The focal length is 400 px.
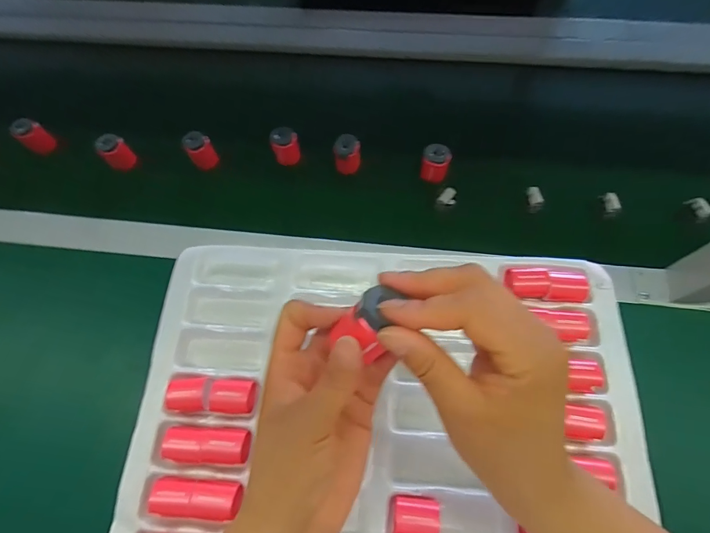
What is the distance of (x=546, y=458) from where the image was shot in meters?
0.204

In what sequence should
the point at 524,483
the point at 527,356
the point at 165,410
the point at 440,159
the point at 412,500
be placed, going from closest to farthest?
the point at 527,356, the point at 524,483, the point at 412,500, the point at 165,410, the point at 440,159

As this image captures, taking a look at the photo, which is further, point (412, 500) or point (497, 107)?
point (497, 107)

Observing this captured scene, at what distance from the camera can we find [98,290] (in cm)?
77.2

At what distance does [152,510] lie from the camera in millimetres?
337

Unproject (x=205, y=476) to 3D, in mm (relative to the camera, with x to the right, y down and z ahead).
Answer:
(-133, 186, 355)

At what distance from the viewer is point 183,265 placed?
0.428 meters

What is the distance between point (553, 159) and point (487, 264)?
29.8 cm

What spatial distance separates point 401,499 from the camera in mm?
337

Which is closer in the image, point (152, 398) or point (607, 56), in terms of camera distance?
point (152, 398)

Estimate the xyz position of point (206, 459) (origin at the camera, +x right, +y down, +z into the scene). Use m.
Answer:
(-0.131, 0.169, 0.351)

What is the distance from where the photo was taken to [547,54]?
61.8 cm

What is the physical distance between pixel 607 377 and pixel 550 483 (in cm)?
22.4

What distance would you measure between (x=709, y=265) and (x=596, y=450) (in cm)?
19.7

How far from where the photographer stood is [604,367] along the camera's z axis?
379 millimetres

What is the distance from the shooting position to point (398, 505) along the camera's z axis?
1.093ft

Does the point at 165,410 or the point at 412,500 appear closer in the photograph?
the point at 412,500

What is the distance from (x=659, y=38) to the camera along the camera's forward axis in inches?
21.16

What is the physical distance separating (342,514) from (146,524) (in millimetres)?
219

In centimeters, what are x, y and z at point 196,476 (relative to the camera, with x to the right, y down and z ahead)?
(-14.0, 18.5, 35.2)

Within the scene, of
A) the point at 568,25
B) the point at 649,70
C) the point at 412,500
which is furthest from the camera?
the point at 568,25

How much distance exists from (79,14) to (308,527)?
1075mm

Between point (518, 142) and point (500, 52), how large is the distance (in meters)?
0.148
